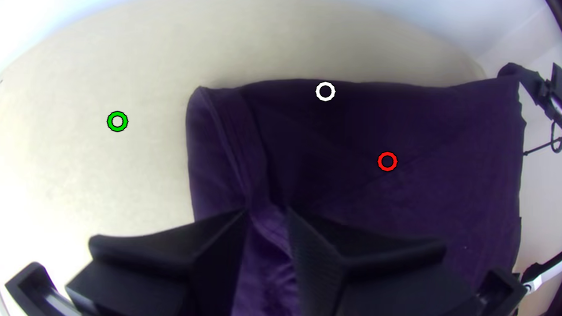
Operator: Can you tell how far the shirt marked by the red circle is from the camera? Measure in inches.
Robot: 6.6 in.
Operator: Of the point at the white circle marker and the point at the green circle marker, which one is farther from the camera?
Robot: The point at the white circle marker.
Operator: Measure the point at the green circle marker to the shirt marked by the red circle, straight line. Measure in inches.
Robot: 8.4 in.
